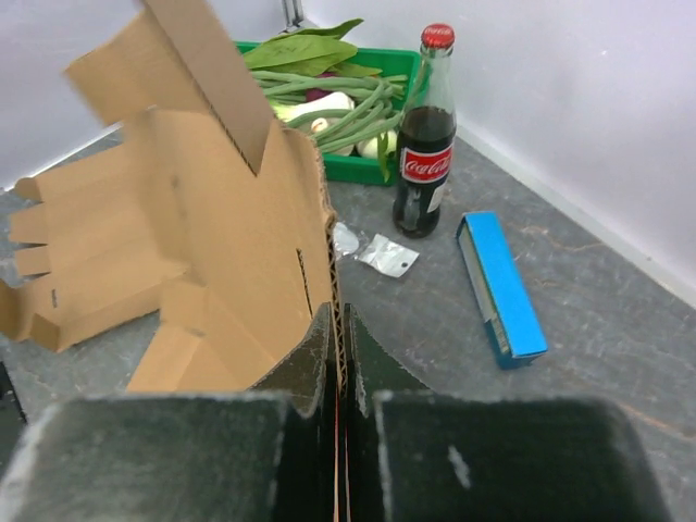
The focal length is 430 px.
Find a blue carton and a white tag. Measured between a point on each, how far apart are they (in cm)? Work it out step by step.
Blue carton: at (511, 321), depth: about 47.0 cm
White tag: at (438, 193), depth: about 50.5 cm
Offset across the image: about 16.5 cm
Depth offset = 50.5 - 47.0 = 3.5 cm
Straight-line distance = sqrt(offset across the image^2 + depth offset^2) = sqrt(16.5^2 + 3.5^2) = 16.9 cm
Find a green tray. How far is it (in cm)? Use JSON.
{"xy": [353, 169], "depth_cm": 60.1}
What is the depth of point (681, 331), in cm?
50.2
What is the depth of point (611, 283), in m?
0.536
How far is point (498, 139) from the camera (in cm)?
65.3
